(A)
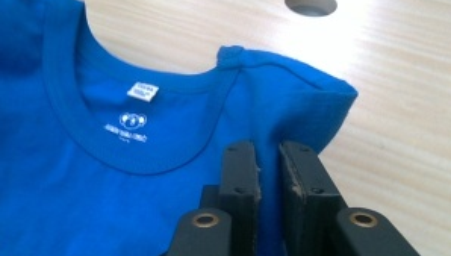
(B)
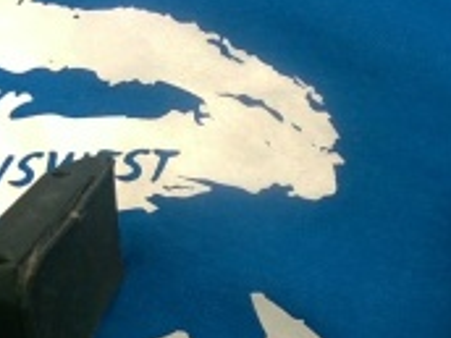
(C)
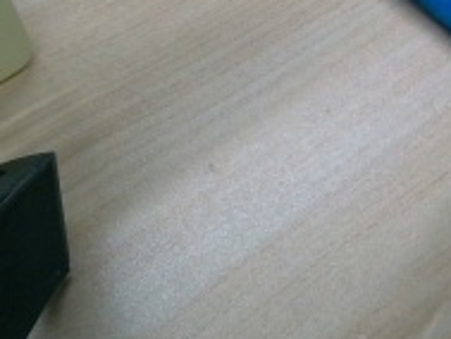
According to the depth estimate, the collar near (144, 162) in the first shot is 17.8 cm from the camera.
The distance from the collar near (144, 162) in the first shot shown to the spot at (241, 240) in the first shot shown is 11.3 cm.
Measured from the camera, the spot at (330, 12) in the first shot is 31.8 cm away.
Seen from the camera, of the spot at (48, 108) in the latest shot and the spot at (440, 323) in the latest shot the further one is the spot at (48, 108) in the latest shot.
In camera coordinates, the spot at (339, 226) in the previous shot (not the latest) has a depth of 10.7 cm.
